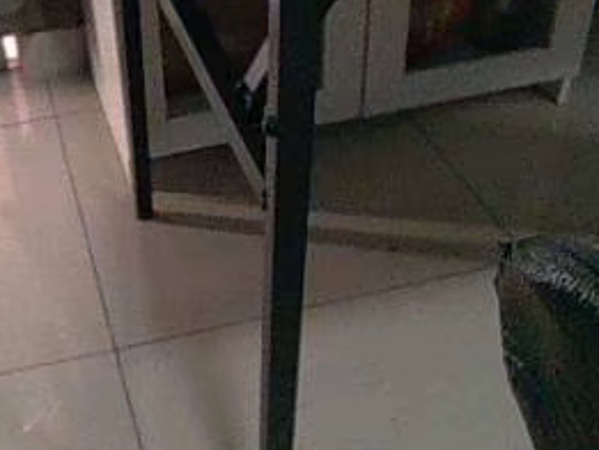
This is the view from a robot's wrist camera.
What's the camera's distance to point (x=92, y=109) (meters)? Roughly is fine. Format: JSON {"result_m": 1.42}
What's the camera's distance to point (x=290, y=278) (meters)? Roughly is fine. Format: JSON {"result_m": 0.68}
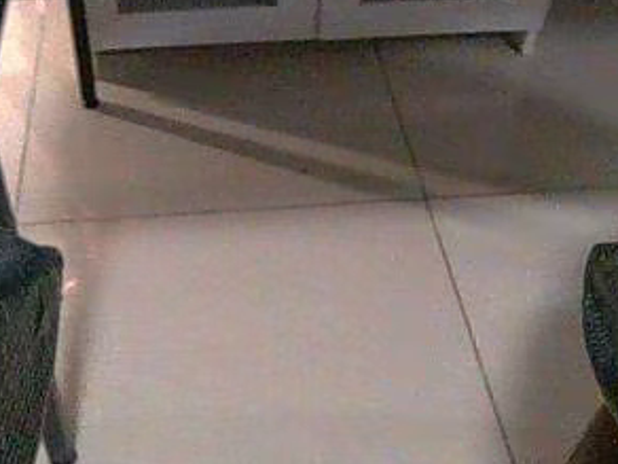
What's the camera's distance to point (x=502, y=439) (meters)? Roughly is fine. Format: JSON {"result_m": 0.89}
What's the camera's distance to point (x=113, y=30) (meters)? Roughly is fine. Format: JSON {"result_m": 1.16}
